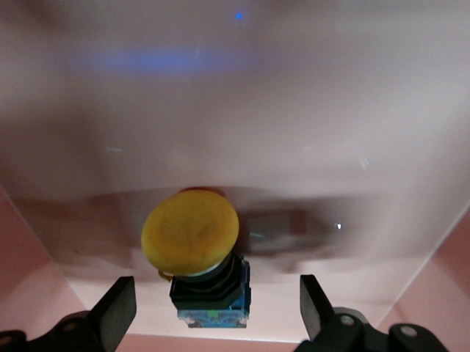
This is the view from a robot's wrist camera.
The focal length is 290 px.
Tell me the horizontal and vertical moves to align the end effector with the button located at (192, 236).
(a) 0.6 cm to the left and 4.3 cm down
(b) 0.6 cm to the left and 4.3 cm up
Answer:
b
